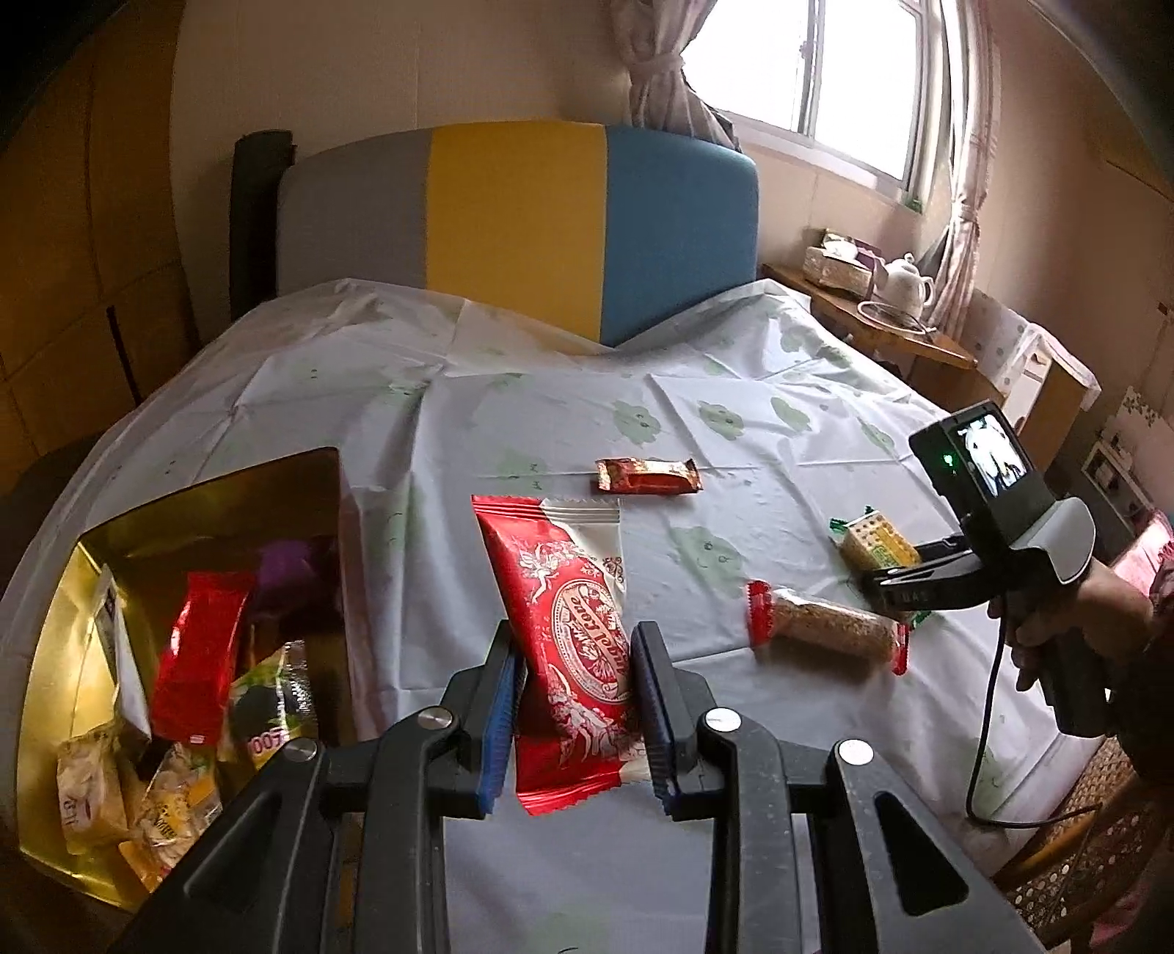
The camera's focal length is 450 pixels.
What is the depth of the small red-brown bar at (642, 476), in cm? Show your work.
Physical size ≈ 8.0 cm
Edge pixels: (597, 476), (699, 477)
Apparent size = sqrt((699 - 597)^2 + (477 - 476)^2) = 102 px
Distance from the camera = focal length * physical size / apparent size = 450 * 8.0 / 102 = 35.3 cm
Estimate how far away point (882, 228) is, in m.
1.076
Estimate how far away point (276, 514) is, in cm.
27.4
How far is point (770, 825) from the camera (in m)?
0.048
